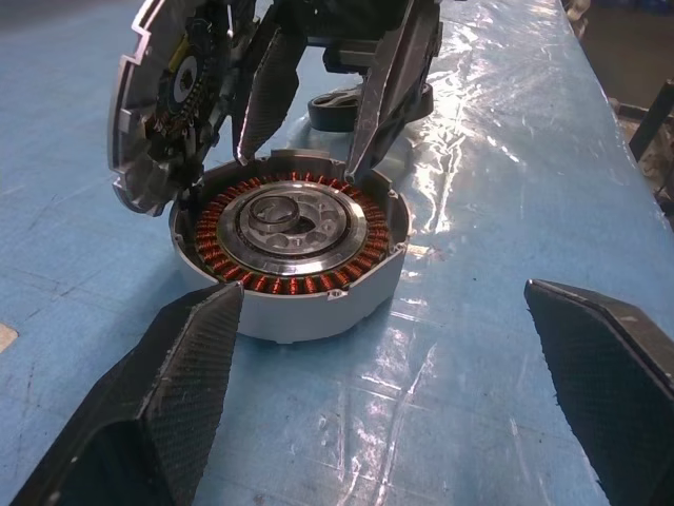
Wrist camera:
Question: Say the depth of the spot at pixel (326, 442). Tell me briefly.
Answer: Maybe 5.1 inches.

Question: Any idea how far the spot at pixel (500, 419) is from the spot at pixel (80, 254)? Answer in a sentence.
Answer: I'd say 7.4 inches.

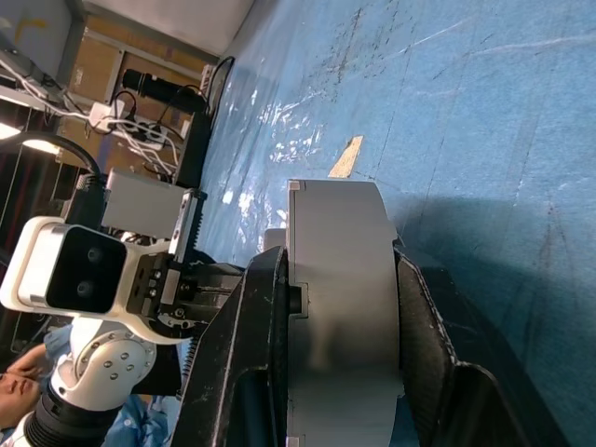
Question: Say the depth of the spot at pixel (553, 30). Tell me briefly.
Answer: Maybe 4.3 inches.

Question: Any idea how far the spot at pixel (453, 151) is from the spot at pixel (253, 238)? Answer in a sentence.
Answer: I'd say 8.7 inches.

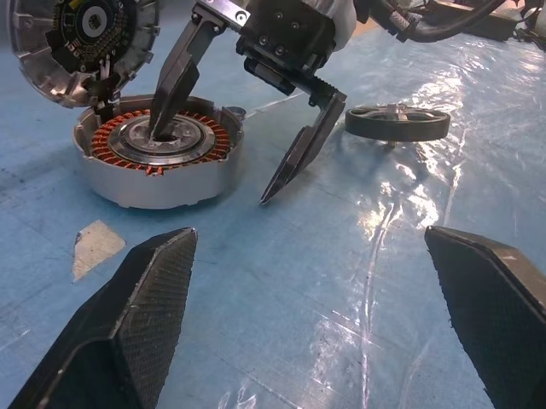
Question: Say the depth of the motor housing at (159, 158). Tell me briefly.
Answer: Maybe 7.0 inches.

Question: Any idea how far the counter at (358, 281) is from the motor housing at (159, 158)? Answer in a sentence.
Answer: I'd say 4.8 inches.

